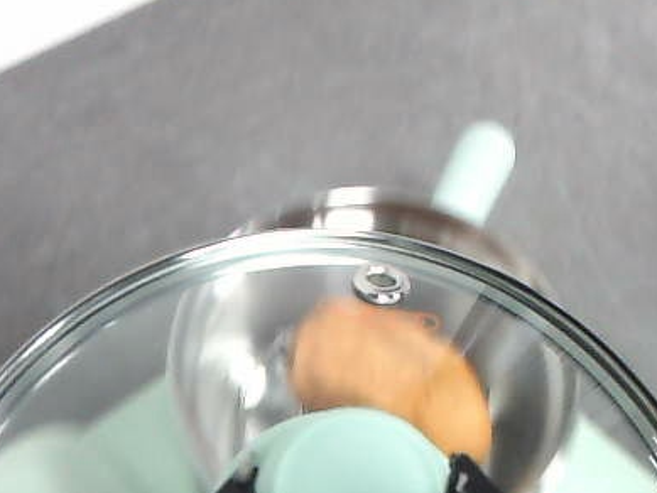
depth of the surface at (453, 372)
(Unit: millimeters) 190 mm
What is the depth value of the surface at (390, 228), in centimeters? 33.8 cm
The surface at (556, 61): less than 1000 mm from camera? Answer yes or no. yes
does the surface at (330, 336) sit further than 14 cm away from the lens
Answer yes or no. yes
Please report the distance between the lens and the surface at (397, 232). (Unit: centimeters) 33.8 cm
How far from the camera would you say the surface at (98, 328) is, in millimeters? 170 mm
